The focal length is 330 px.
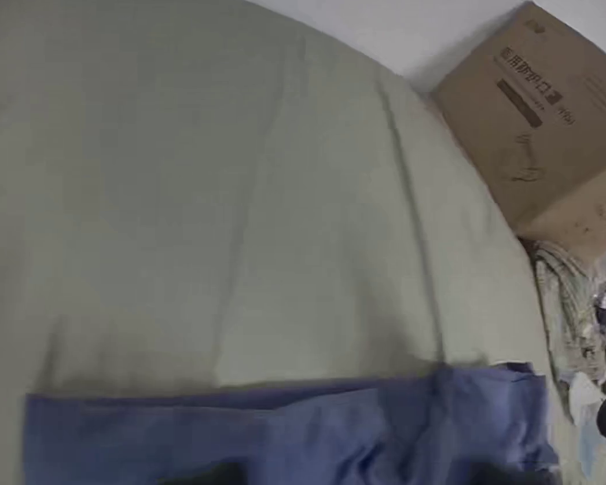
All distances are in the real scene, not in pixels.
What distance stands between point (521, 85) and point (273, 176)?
31.64 inches

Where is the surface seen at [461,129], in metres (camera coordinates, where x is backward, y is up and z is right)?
(-0.867, 0.351, 0.443)

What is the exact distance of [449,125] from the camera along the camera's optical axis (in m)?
0.891

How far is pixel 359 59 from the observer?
80.0cm

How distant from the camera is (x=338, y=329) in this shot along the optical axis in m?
0.249

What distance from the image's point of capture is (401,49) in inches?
34.35

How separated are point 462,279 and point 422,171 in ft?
0.724

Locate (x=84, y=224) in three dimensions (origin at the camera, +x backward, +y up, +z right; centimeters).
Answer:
(-20.1, 2.0, -15.1)

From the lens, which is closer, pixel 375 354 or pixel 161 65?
pixel 375 354

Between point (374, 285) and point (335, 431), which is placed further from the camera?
point (374, 285)

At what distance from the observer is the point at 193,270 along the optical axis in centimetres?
22.1

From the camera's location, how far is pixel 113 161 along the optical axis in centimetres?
24.2

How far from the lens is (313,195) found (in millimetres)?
334

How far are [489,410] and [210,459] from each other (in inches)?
9.08

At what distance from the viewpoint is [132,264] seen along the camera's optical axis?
0.663 ft

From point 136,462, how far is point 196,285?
11.8 centimetres

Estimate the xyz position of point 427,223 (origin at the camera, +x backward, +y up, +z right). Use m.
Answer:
(-0.429, 0.031, 0.167)

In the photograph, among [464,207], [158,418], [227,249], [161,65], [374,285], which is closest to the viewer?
[158,418]

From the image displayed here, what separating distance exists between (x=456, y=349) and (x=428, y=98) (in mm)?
918

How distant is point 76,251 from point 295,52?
55.1 centimetres

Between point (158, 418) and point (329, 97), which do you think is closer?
point (158, 418)

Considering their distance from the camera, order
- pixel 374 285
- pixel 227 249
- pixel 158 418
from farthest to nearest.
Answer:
pixel 374 285 > pixel 227 249 > pixel 158 418

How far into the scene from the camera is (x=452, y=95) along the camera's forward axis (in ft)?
3.027
